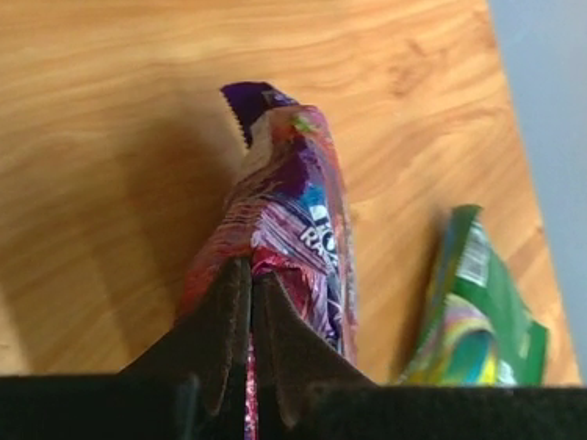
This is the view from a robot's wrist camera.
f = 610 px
Q: Which would the camera see as farther away: the green packet or the surface at 152,141?
A: the green packet
Q: Could you estimate how far the surface at 105,69 is from the camera?
A: about 21.8 centimetres
Q: Not the pixel distance, the real one: how far is the surface at 108,281 from the surface at 151,324?
A: about 2.5 centimetres
